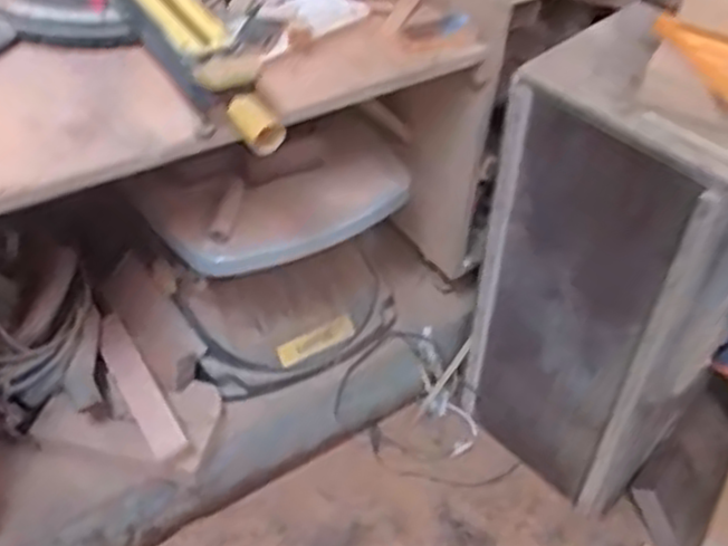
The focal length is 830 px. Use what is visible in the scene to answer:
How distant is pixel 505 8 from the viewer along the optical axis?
1.095 meters

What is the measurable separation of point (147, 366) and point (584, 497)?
76.6 centimetres

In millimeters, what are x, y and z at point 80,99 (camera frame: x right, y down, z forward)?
(-341, -210, 995)

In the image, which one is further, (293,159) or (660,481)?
(660,481)

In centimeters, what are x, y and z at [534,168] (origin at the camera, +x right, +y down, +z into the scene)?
(23.5, -14.7, 113.1)

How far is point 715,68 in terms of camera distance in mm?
980

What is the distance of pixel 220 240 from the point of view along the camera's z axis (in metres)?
1.167

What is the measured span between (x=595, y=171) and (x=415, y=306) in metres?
0.539

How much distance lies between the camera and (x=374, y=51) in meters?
1.074

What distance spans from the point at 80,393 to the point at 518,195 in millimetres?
698

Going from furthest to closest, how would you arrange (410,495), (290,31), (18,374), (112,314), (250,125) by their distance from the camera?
(410,495), (112,314), (18,374), (290,31), (250,125)

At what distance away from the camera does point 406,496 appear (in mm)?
1515

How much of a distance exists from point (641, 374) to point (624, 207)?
274 millimetres

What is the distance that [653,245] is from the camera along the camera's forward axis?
1.017 meters

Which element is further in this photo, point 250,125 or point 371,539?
point 371,539

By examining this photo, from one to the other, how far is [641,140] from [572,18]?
460 millimetres

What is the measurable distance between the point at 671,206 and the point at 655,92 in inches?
6.18

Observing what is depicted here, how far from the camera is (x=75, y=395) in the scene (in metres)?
1.229

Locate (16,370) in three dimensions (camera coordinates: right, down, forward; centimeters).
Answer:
(-50.0, 13.7, 121.4)

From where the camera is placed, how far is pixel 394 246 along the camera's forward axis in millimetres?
1521

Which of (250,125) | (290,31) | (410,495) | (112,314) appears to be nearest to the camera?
(250,125)

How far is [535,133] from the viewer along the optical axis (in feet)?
3.611

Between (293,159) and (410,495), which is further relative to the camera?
(410,495)
